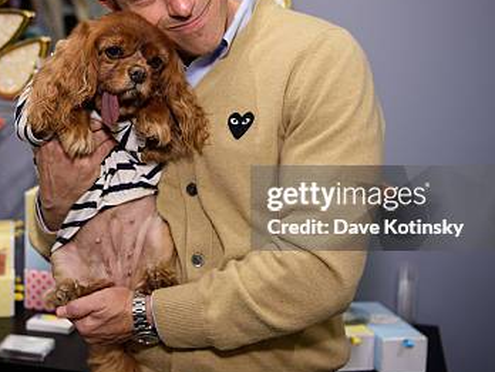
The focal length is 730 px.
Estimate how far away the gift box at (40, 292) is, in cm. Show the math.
Edge pixels: (38, 269), (38, 311)
True size ≈ 15.7 cm
Size in the image = 311 - 269 = 42 px
Depth = focal length · true size / size in the image = 730 · 15.7 / 42 = 272.9 cm
